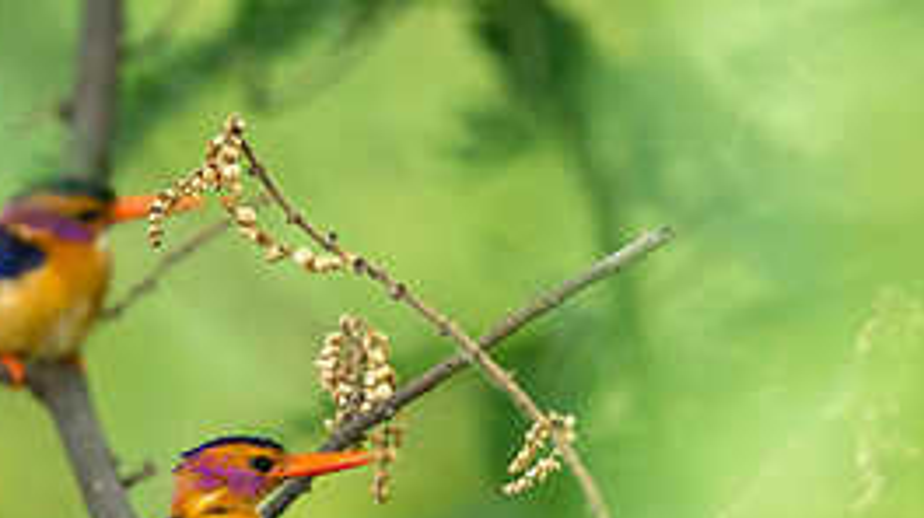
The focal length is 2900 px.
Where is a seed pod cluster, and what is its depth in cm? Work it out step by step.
Position in the image: (232, 204)
Edges: (190, 173), (330, 271)
Span in the image = sqrt((330 - 190)^2 + (271 - 173)^2) = 171 px
Actual span ≈ 4.5 cm
Depth = focal length * actual span / span in the image = 2900 * 4.5 / 171 = 76.3 cm
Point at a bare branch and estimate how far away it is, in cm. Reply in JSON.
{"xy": [467, 351], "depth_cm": 75.2}
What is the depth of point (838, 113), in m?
1.152
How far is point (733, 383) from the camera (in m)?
1.087
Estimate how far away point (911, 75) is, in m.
1.147
